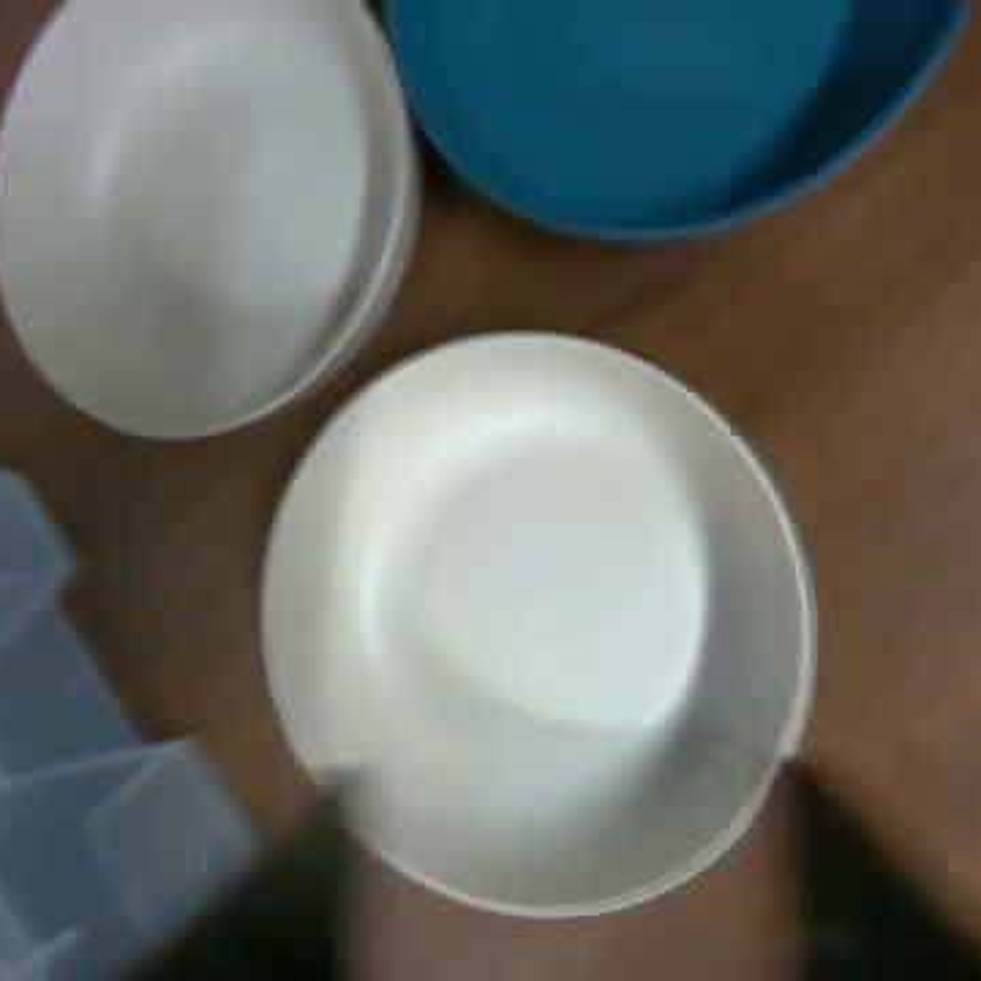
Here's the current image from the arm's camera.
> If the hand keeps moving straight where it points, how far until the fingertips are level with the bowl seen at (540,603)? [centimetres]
23.3 cm
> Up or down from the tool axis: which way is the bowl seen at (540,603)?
down
